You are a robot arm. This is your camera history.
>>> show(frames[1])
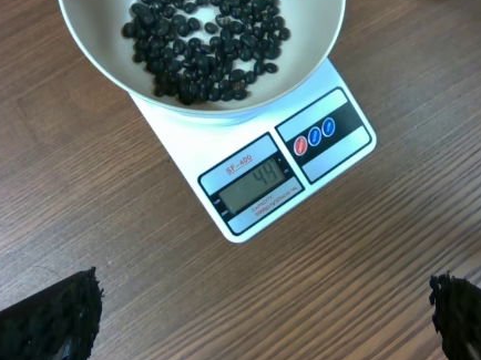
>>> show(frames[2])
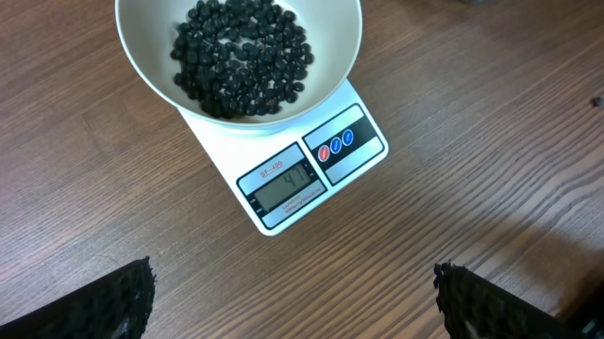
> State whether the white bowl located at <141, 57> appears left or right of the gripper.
Hmm, left.
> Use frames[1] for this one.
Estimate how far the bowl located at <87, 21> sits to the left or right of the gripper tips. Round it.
0.11 meters left, more or less.
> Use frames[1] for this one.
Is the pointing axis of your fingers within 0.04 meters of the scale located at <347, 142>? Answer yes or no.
no
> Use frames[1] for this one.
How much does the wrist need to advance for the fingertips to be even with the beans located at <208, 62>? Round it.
Roughly 0.19 meters ahead of the tips.
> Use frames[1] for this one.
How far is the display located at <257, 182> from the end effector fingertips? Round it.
Something like 0.19 meters.
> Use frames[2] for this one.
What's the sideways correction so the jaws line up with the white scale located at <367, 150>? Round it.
0.06 meters right, more or less.
